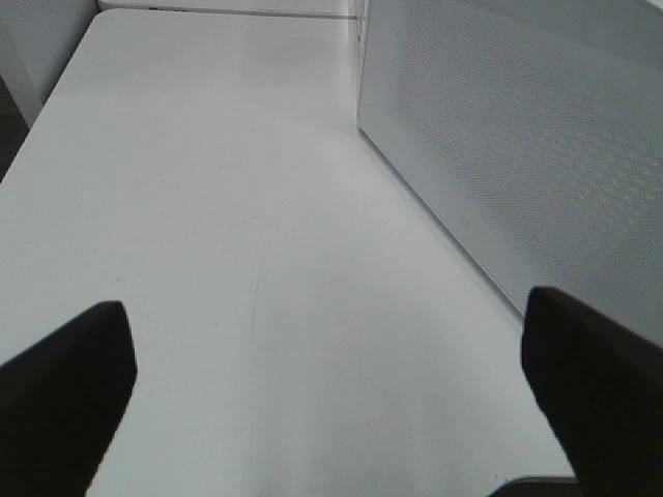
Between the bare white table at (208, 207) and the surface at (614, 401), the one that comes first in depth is the surface at (614, 401).
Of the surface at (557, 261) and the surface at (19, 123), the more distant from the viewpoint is the surface at (19, 123).
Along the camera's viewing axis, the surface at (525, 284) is 0.392 m out.
